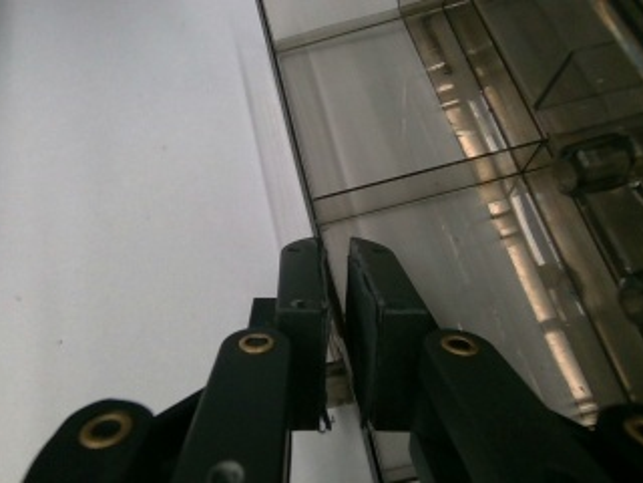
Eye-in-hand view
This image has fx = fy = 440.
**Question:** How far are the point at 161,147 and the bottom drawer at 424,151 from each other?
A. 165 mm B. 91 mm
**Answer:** B

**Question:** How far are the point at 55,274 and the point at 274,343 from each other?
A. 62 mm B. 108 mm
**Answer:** B

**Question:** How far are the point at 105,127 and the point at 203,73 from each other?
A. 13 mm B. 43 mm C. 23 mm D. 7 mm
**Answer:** B

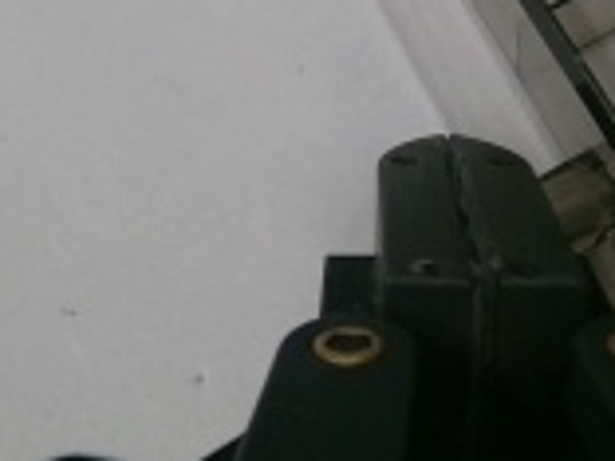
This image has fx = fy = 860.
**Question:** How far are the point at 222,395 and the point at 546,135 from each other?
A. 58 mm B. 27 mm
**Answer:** A

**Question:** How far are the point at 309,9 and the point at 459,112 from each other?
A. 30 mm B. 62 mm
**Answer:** A

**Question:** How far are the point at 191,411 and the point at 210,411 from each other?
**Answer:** 3 mm

